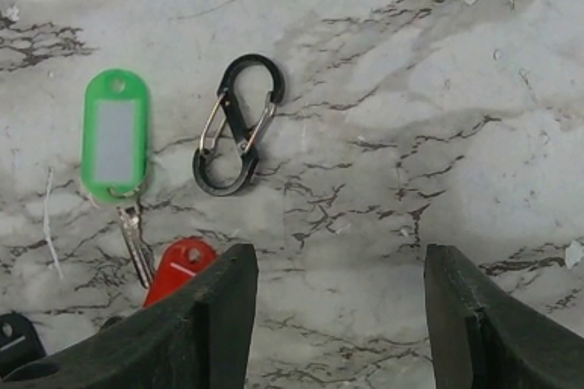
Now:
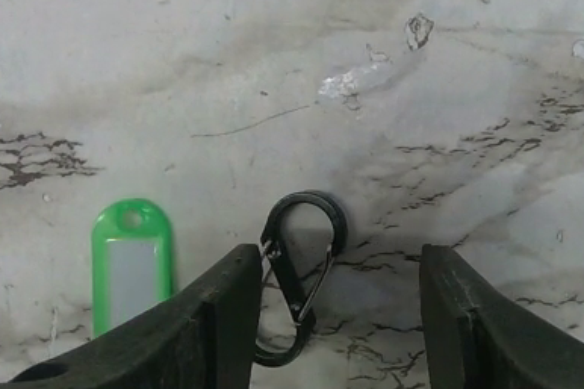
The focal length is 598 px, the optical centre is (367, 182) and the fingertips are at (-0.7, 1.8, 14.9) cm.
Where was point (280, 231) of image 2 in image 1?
[233, 89]
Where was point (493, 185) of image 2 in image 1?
[396, 46]
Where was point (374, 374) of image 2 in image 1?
[305, 207]
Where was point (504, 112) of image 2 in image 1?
out of view
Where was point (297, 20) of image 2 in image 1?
out of view
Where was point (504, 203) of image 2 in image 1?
[404, 60]
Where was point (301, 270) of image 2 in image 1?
[249, 121]
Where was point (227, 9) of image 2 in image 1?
out of view
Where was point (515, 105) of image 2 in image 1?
out of view
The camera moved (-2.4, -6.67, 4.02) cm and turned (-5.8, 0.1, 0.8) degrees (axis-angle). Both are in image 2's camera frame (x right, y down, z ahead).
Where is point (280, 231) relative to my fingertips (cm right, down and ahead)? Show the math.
Same point in image 1: (233, 89)
Lens distortion: small
Without the rotation = (233, 89) rotated by (5.8, -0.1, -0.8) degrees = (227, 28)
Parallax in y = 28 - 231 = -203 px
Pixels from centre = 28 - 182 = -154 px
Depth = (focal length · move down - pixels from centre · move ahead) / parallax = (598 · (-6.67) - (-154) · 4.02) / (-203) = (-3988.66 - (-619.08)) / (-203) = -3369.58 / (-203) = 16.6 cm
Right of the camera = (x - centre x) · depth / focal length = (280 - 367) · 16.6 / 598 = -2.4 cm
Down from the camera = (y - centre y) · depth / focal length = (231 - 182) · 16.6 / 598 = 1.4 cm
Offset = (right, down, depth) - fingertips = (-2.4, 1.4, 16.6) - (-0.7, 1.8, 14.9) = (-1.7, -0.4, 1.7) cm
Between the fingers? maybe
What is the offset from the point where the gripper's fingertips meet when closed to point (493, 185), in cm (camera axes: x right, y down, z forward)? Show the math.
Same point in image 1: (396, 46)
Lens distortion: small
Without the rotation = (396, 46) rotated by (5.8, -0.1, -0.8) degrees = (393, -20)
Parallax in y = -20 - 185 = -205 px
Pixels from centre = -20 - 182 = -202 px
Depth = (focal length · move down - pixels from centre · move ahead) / parallax = (598 · (-6.67) - (-202) · 4.02) / (-205) = (-3988.66 - (-812.04)) / (-205) = -3176.62 / (-205) = 15.5 cm
Right of the camera = (x - centre x) · depth / focal length = (493 - 367) · 15.5 / 598 = 3.3 cm
Down from the camera = (y - centre y) · depth / focal length = (185 - 182) · 15.5 / 598 = 0.1 cm
Offset = (right, down, depth) - fingertips = (3.3, 0.1, 15.5) - (-0.7, 1.8, 14.9) = (4.0, -1.7, 0.6) cm
Between the fingers? no
